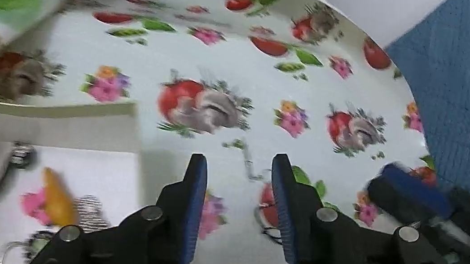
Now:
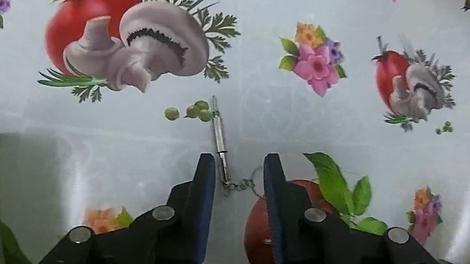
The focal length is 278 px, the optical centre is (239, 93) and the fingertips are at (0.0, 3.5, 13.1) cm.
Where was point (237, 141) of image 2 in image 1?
[254, 158]
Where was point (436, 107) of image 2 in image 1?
[372, 143]
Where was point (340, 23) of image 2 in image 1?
[306, 99]
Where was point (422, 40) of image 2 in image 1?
[362, 102]
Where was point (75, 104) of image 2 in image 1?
[179, 139]
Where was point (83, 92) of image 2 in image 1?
[182, 133]
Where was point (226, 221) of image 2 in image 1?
[251, 194]
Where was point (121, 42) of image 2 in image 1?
[198, 110]
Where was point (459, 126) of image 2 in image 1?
[389, 154]
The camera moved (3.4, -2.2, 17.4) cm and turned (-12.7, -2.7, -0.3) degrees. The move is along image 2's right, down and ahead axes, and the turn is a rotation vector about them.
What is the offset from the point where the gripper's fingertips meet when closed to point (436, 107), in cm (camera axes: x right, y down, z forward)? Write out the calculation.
Match in image 1: (372, 143)
Lens distortion: too large to triangulate
Depth by eye ≈ 22.2 cm
Right of the camera ≈ 19.3 cm
Down from the camera ≈ 1.4 cm
From the fingertips = (right, down, depth) − fingertips = (19.3, 1.4, 22.2) − (0.0, 3.5, 13.1) = (19.3, -2.1, 9.1) cm
Between the fingers? no
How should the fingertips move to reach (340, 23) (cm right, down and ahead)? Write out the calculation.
Match in image 1: (306, 99)
Lens distortion: too large to triangulate
Depth by eye ≈ 21.2 cm
Right of the camera ≈ 8.3 cm
Down from the camera ≈ -5.7 cm
From the fingertips = (right, down, depth) − fingertips = (8.3, -5.7, 21.2) − (0.0, 3.5, 13.1) = (8.3, -9.2, 8.1) cm
Between the fingers? no
